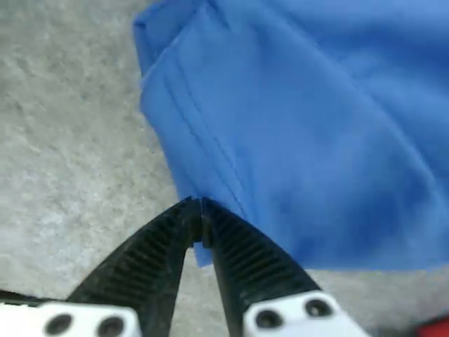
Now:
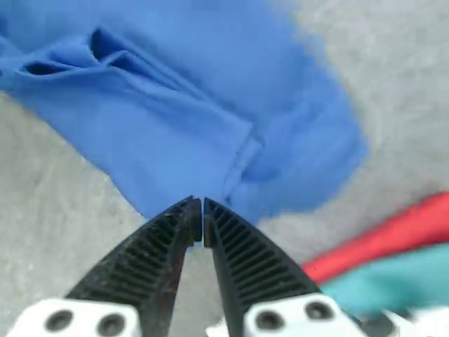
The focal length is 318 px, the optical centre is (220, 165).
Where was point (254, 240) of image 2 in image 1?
on the gripper
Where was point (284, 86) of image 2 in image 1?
out of view
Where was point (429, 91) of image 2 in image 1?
out of view
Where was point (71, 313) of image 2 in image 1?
on the gripper
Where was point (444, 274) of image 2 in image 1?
out of view
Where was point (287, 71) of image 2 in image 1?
out of view
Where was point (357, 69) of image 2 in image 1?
out of view
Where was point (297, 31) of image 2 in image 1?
out of view
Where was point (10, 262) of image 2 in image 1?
[131, 213]
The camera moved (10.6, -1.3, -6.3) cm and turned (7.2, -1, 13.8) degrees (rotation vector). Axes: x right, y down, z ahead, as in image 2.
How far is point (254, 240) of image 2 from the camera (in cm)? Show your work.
Same point in image 1: it moves with the camera, so can't triangulate
Depth ≈ 10.5 cm
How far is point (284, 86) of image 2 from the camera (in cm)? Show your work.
Same point in image 1: out of view, so can't triangulate
Depth ≈ 17.2 cm
